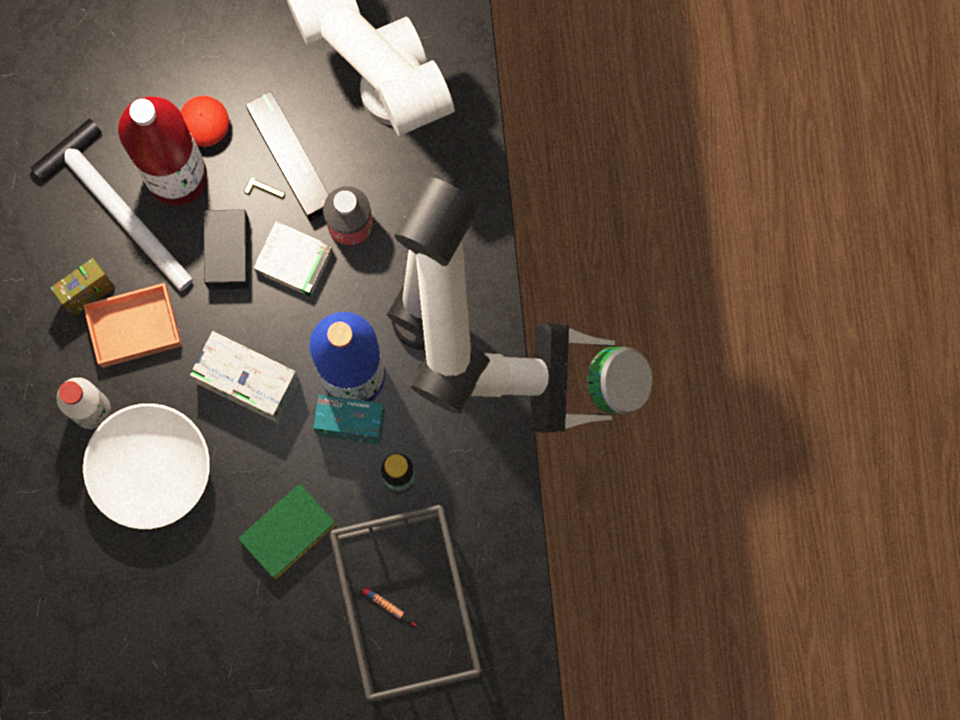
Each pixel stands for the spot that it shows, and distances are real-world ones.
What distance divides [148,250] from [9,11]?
0.42m

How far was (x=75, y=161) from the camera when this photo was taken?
288.8cm

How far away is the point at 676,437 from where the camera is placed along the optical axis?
367.8 centimetres

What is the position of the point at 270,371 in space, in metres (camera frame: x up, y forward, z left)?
(-0.016, 2.786, 0.286)

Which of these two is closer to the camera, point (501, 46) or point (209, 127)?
point (209, 127)

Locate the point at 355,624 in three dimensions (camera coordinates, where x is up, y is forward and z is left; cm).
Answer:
(-35.2, 271.2, 16.6)

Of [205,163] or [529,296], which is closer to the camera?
[205,163]

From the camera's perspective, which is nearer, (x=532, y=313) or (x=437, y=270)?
(x=437, y=270)

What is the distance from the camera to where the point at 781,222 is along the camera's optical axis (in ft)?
12.30

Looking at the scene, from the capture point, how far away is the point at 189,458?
9.276 feet

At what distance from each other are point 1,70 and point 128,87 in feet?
0.61

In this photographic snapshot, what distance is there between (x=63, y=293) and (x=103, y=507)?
0.977 ft

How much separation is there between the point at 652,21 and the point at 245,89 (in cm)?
112.9

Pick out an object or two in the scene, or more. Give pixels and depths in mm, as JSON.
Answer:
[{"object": "box", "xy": [349, 419], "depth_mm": 2772}, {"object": "sponge", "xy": [287, 531], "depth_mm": 2790}]

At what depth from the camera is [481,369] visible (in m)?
2.41

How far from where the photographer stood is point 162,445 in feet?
9.31

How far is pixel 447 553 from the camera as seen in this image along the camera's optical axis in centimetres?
280.9

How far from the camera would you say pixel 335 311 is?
113.24 inches
